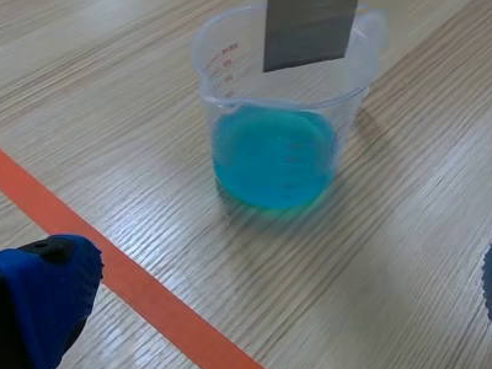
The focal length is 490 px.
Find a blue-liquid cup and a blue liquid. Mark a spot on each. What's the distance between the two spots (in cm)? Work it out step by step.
Blue-liquid cup: at (279, 123), depth ≈ 23.8 cm
Blue liquid: at (273, 158), depth ≈ 25.6 cm
Gap across the image ≈ 1.4 cm
Depth gap = 25.6 - 23.8 = 1.8 cm
Straight-line distance = √(gap across the image² + depth gap²) = √(1.4² + 1.8²) = 2.3 cm
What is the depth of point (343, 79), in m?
0.284
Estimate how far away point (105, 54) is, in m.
0.380
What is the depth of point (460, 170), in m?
0.317
